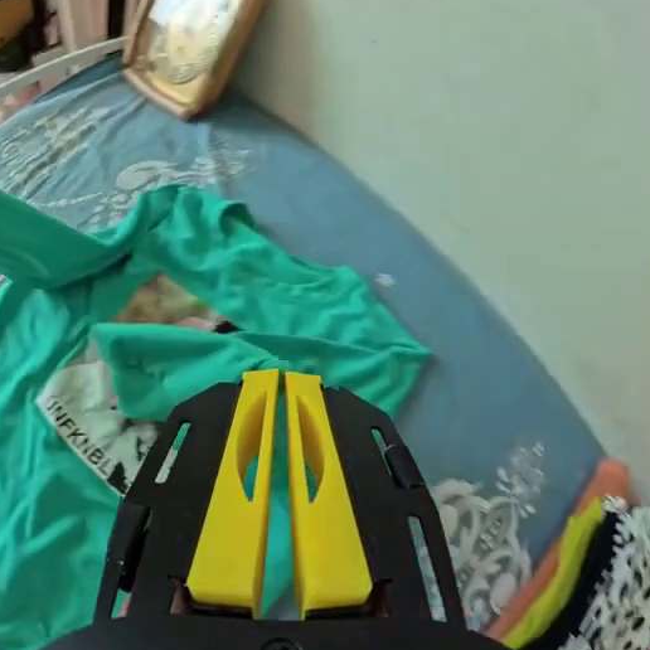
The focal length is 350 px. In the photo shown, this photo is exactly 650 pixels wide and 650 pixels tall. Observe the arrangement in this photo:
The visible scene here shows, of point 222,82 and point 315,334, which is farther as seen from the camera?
point 222,82

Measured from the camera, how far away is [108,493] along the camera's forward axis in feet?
1.61

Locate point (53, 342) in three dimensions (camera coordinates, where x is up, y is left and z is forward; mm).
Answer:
(-13, 546, 585)

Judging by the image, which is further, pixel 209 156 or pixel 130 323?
pixel 209 156

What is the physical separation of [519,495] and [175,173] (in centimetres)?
120.1

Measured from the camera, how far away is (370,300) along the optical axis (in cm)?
81.3

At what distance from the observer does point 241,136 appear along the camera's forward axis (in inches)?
39.95

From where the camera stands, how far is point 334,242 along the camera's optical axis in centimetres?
88.1

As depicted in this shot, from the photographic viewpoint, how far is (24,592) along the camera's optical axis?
0.34 meters

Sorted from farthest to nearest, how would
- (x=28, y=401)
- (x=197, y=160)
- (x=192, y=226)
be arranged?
1. (x=197, y=160)
2. (x=192, y=226)
3. (x=28, y=401)

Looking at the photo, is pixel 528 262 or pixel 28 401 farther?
pixel 528 262

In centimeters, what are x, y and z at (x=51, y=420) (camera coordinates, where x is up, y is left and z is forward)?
(-16.0, 51.4, 52.0)

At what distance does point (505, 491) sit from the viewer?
2.262 feet

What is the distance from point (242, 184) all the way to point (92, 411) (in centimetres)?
67.7

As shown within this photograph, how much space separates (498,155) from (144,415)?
929mm

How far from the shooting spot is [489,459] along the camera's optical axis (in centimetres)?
71.5

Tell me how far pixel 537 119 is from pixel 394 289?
51.2cm

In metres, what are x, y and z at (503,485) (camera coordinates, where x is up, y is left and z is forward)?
(-0.343, -0.415, 0.694)

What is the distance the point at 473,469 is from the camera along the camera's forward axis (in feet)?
2.27

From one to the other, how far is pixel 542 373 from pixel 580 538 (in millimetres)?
442

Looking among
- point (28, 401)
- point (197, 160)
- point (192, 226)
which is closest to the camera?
point (28, 401)

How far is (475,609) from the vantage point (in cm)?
54.3

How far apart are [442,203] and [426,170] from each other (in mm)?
94
